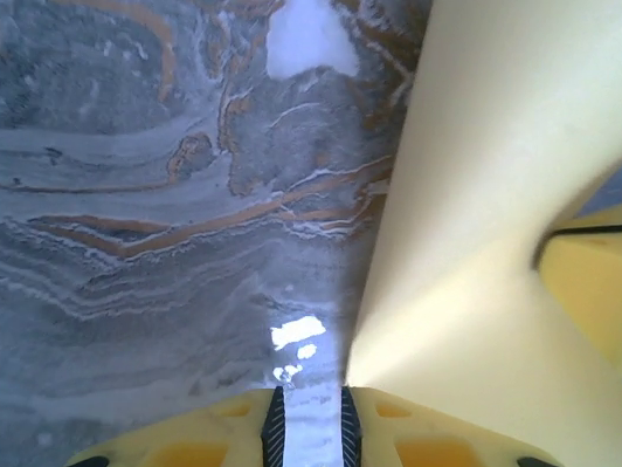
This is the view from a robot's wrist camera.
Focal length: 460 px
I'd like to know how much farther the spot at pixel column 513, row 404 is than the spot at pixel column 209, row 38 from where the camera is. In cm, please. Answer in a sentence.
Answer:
The spot at pixel column 513, row 404 is 7 centimeters farther back.
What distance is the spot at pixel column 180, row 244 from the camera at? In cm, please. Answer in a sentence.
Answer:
The spot at pixel column 180, row 244 sits about 9 centimeters away.
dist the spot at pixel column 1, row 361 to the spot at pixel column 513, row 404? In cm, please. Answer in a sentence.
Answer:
I'd say 15 centimeters.
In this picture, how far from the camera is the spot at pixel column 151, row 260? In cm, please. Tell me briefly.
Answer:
Approximately 8 centimeters.
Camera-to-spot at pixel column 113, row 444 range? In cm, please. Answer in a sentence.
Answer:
I'd estimate 7 centimeters.
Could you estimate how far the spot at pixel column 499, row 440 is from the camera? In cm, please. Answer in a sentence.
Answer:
It's 7 centimeters away.
